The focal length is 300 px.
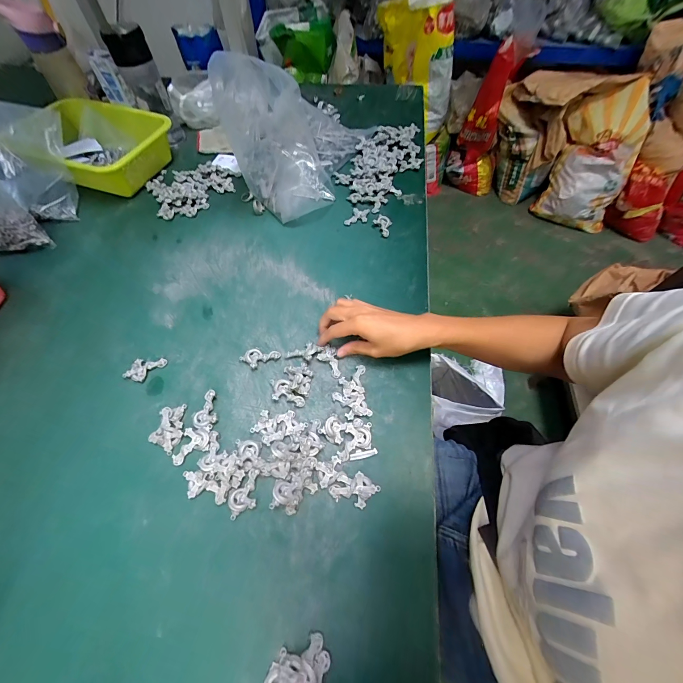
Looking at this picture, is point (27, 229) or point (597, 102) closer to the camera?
point (27, 229)

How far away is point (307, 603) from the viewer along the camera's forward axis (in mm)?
279

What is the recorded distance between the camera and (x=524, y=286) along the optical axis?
1467 mm

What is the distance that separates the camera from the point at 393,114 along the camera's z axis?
795 millimetres

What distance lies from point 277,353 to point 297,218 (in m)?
0.26

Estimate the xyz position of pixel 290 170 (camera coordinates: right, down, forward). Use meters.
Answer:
(-0.094, -0.318, 0.564)

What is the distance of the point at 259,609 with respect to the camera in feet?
0.92

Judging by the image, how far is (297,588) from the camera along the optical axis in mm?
285

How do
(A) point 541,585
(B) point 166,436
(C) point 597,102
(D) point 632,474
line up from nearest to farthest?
(D) point 632,474 → (A) point 541,585 → (B) point 166,436 → (C) point 597,102

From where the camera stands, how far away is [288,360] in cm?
40.1

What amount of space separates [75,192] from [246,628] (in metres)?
0.73

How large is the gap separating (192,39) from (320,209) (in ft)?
7.48

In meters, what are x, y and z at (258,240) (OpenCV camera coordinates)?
(-0.141, -0.171, 0.515)

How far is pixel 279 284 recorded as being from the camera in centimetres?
46.8

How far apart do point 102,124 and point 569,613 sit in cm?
103.5

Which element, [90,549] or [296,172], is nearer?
[90,549]

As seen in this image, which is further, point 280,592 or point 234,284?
point 234,284

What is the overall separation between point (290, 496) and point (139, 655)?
0.18m

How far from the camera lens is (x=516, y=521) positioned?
0.31 metres

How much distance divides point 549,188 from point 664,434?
1861 mm

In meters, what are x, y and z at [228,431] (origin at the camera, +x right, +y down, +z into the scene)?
(-0.132, 0.106, 0.356)

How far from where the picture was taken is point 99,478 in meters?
0.33

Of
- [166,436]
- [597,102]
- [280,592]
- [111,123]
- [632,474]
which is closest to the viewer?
[632,474]
